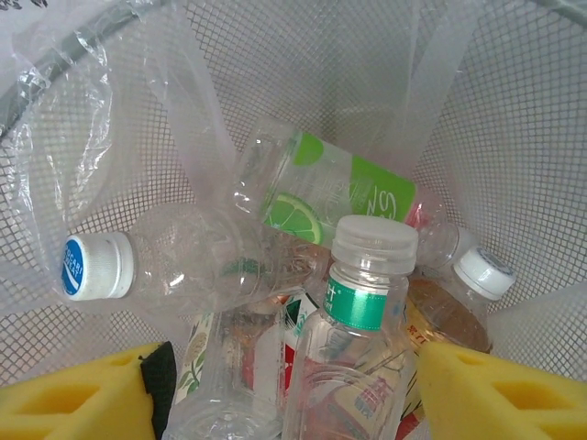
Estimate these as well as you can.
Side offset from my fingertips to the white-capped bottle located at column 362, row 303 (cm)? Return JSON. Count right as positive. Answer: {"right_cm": 3}
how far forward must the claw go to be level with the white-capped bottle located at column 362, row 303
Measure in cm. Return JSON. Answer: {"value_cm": 7}
